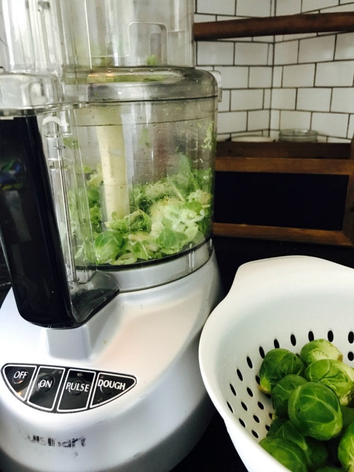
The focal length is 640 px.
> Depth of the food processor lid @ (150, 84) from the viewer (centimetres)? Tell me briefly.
Approximately 80.1 cm.
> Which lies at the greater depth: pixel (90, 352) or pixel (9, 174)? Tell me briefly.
pixel (90, 352)
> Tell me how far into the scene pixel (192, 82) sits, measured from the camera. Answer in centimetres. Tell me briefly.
Maybe 85.5 cm.
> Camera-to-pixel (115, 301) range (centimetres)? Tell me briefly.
82.3 cm.
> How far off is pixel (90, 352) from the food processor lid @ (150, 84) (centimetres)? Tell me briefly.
Just about 34.0 cm.
